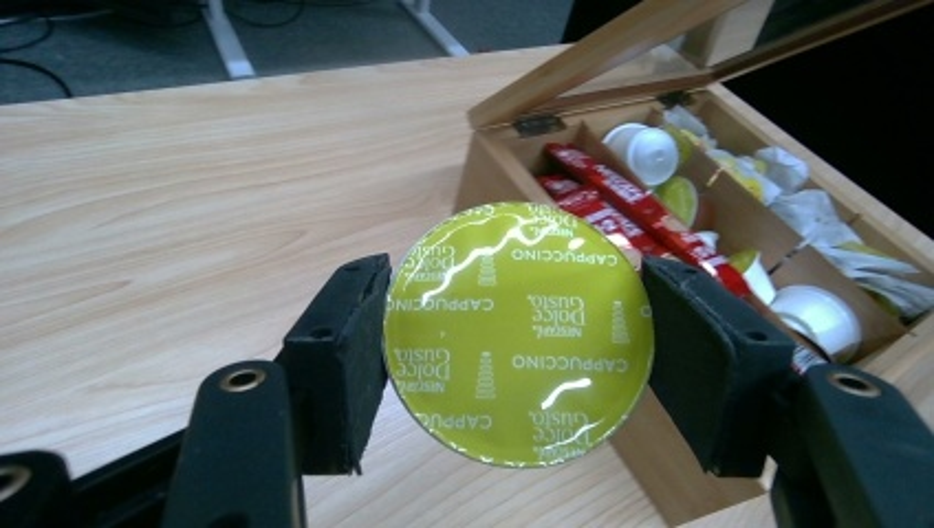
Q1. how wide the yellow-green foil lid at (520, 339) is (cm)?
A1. 4.6 cm.

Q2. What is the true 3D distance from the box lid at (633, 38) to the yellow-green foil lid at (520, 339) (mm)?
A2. 155 mm.

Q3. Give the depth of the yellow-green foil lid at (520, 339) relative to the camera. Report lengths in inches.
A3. 3.1 in.

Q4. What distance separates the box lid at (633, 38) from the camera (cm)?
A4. 18.4 cm.

